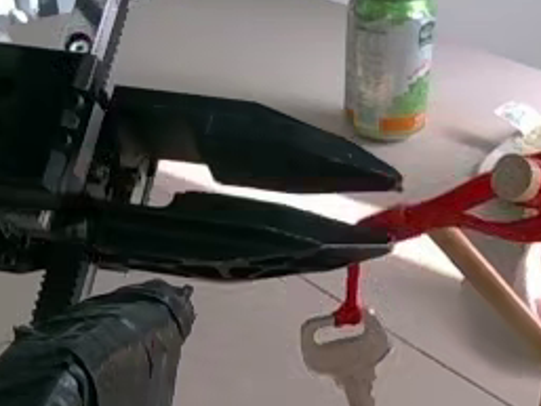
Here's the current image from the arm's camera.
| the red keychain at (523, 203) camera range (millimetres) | 163 |
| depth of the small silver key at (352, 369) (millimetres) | 226 |
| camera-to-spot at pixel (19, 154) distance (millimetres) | 183 |
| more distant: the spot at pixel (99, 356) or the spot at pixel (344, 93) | spot at pixel (344, 93) |
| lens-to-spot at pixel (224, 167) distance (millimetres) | 222 |
